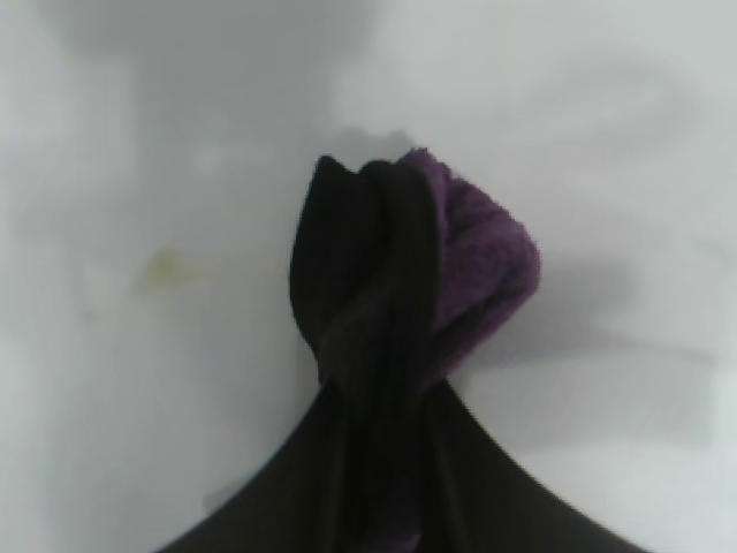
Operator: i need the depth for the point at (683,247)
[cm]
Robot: Depth: 12.4 cm.
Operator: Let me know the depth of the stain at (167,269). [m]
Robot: Its depth is about 0.159 m.
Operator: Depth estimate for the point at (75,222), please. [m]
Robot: 0.166 m or so.
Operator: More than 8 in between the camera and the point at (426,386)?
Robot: no
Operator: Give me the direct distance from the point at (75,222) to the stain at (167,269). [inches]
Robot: ~1.2 in
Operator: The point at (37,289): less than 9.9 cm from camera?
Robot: no
